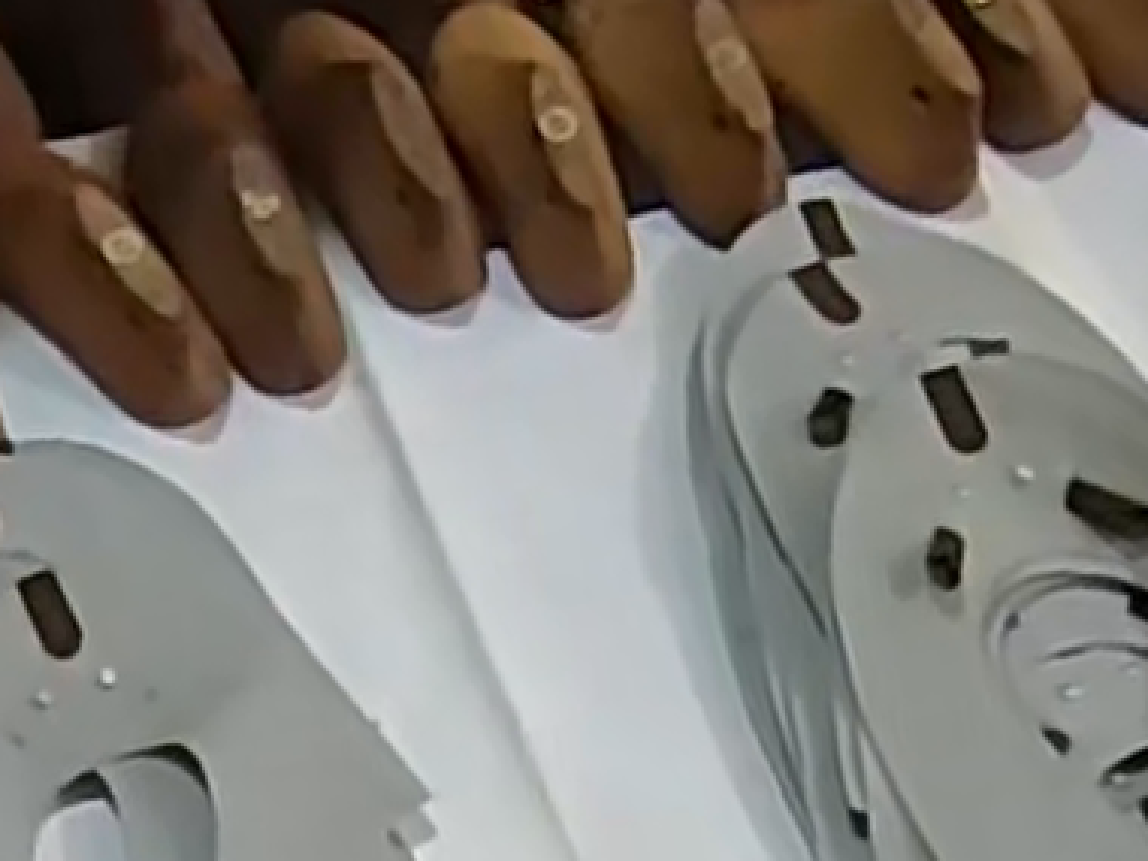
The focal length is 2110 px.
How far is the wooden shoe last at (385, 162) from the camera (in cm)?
70.7
